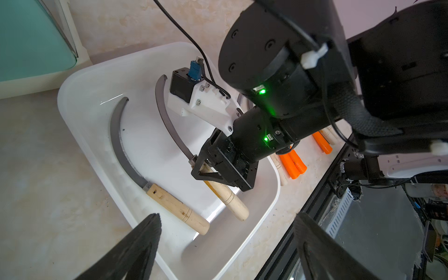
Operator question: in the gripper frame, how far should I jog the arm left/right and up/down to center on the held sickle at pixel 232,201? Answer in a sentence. You'd move 1.2 centimeters to the right and 11.9 centimeters down.
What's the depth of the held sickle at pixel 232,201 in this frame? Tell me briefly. Maybe 25.5 centimeters.
